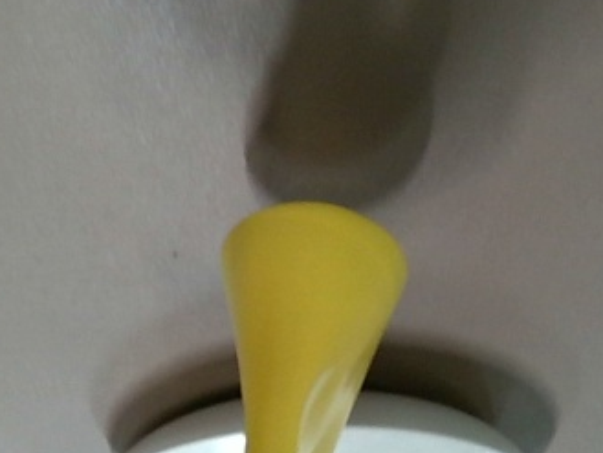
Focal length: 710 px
I'd like to know how much farther the spot at pixel (x=321, y=184) is than the yellow squeeze bottle seen at (x=301, y=312) from where the camera is.
0.045 m
Could you estimate how far the spot at pixel (x=523, y=444) is from the camera?
0.314 m
Say the depth of the spot at pixel (x=252, y=266).
0.155 m
What margin of depth does the spot at pixel (x=173, y=389) have over the spot at pixel (x=321, y=55)?
0.113 m
